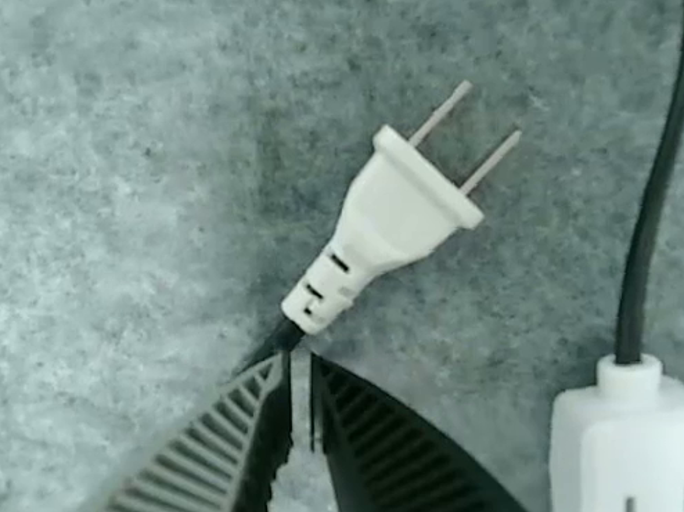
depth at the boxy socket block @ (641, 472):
4.5 inches.
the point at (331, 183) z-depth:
4.8 inches.
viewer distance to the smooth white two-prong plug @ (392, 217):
4.3 inches.
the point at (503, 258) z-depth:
4.9 inches.
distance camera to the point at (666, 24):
4.5 inches.
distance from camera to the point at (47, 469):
5.4 inches.
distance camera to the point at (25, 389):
5.2 inches.
